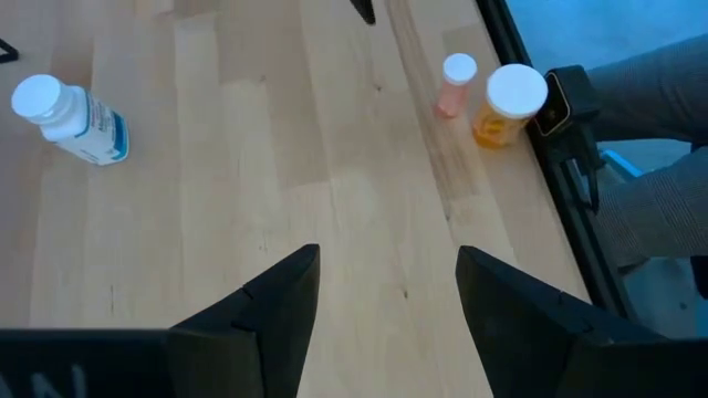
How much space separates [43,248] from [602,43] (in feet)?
5.012

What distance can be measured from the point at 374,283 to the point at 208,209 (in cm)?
16.8

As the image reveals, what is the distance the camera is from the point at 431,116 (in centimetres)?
34.6

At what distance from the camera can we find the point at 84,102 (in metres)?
0.305

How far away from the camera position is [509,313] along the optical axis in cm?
7.5

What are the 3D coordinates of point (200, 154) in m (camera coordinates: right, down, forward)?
(-0.154, -0.047, 0.350)

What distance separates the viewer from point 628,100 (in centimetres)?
70.3

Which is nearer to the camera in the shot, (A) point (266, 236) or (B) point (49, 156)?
(A) point (266, 236)

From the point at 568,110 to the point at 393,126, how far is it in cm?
14.7

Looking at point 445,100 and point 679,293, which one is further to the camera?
point 679,293

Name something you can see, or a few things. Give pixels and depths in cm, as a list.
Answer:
- white bottle (68,116): 29.0 cm

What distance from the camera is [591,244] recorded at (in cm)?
29.9

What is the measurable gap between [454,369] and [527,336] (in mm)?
238

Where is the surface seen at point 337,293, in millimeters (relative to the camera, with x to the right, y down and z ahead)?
(-16, 77, 302)

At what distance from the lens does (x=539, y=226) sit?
30.9 cm

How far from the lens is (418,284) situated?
0.300 m

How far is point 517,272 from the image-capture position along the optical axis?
0.086 meters

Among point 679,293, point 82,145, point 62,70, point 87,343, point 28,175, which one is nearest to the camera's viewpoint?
point 87,343
